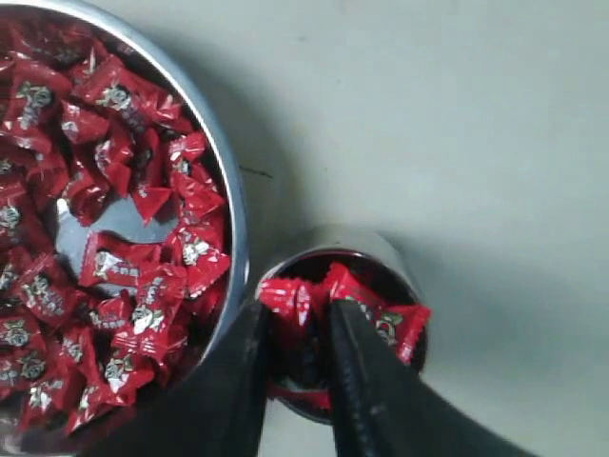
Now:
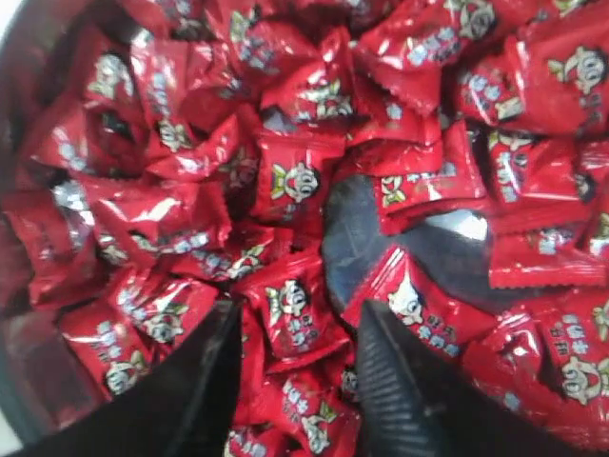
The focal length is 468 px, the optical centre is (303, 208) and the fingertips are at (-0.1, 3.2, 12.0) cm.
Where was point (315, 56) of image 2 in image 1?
out of view
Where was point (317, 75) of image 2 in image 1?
out of view
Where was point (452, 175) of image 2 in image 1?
[81, 178]
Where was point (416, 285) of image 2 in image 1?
[107, 247]
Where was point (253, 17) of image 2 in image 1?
out of view
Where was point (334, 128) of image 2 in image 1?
[10, 179]
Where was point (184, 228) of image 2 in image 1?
out of view
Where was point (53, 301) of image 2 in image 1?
out of view
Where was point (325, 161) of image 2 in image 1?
[17, 199]
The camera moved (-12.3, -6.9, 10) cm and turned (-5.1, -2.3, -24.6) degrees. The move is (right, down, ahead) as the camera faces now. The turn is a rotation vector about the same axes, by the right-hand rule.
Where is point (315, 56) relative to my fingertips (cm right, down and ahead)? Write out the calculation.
Match in image 1: out of view, so can't triangulate
Estimated depth ≈ 12.9 cm
Right of the camera = (x - centre x) * depth / focal length = (315 - 303) * 12.9 / 468 = 0.3 cm
Down from the camera = (y - centre y) * depth / focal length = (56 - 208) * 12.9 / 468 = -4.2 cm
From the fingertips = (right, down, depth) - fingertips = (0.3, -4.2, 12.9) - (-0.1, 3.2, 12.0) = (0.4, -7.4, 0.9) cm
Between the fingers? no
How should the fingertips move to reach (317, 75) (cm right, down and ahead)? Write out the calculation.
Match in image 1: out of view, so can't triangulate
Estimated depth ≈ 13.0 cm
Right of the camera = (x - centre x) * depth / focal length = (317 - 303) * 13.0 / 468 = 0.4 cm
Down from the camera = (y - centre y) * depth / focal length = (75 - 208) * 13.0 / 468 = -3.7 cm
From the fingertips = (right, down, depth) - fingertips = (0.4, -3.7, 13.0) - (-0.1, 3.2, 12.0) = (0.5, -6.9, 1.0) cm
Between the fingers? no
